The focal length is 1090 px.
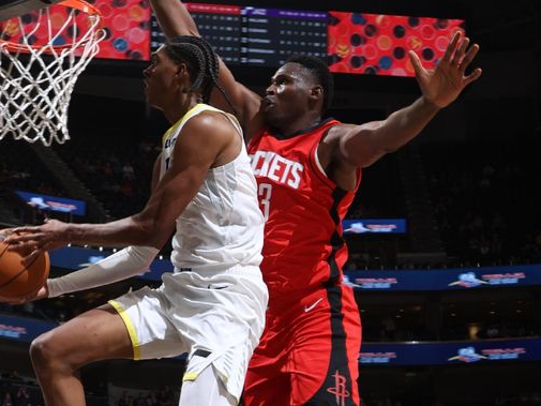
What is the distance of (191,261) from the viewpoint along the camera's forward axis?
4018mm

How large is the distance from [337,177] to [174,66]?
0.95 meters

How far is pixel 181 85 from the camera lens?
413 cm

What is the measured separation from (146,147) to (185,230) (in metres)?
26.5

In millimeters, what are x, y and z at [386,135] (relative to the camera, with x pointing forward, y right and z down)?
(4335, 456, -267)

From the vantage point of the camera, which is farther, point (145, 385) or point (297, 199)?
point (145, 385)

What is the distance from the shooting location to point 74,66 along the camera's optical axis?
1055 centimetres

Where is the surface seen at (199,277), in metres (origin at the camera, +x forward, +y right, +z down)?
(3.95, -0.26, 0.27)

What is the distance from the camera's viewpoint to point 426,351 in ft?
89.3

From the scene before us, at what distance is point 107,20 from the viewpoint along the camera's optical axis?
24.4 metres

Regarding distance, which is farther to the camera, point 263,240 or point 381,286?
point 381,286

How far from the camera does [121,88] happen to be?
30609 millimetres

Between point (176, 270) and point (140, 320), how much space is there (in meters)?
0.26

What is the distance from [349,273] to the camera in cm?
2703

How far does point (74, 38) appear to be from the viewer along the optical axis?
1114 cm

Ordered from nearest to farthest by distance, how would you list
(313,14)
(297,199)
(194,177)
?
(194,177) < (297,199) < (313,14)

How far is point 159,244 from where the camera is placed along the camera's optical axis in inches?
153

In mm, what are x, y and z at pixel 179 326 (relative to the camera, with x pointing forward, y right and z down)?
(3903, -325, 439)

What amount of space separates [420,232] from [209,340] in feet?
86.8

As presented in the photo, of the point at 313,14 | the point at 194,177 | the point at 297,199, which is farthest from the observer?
the point at 313,14

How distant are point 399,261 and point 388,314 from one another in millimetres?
2408

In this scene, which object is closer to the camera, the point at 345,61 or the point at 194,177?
the point at 194,177

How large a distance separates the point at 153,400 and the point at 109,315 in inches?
859
